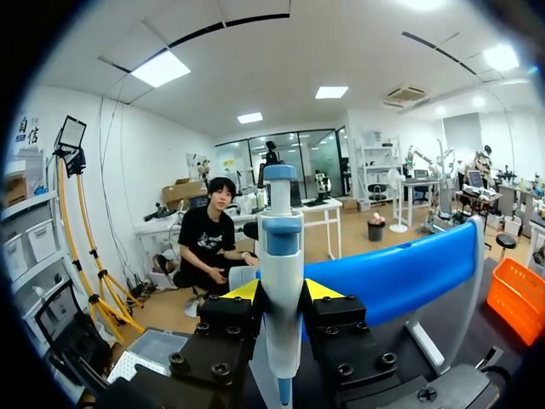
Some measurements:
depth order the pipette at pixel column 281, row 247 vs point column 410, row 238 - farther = Point column 410, row 238
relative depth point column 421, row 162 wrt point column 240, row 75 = 5.4 ft
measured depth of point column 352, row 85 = 8.5 ft
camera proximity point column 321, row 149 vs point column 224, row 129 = Point column 224, row 129
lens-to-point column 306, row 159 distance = 18.5 ft
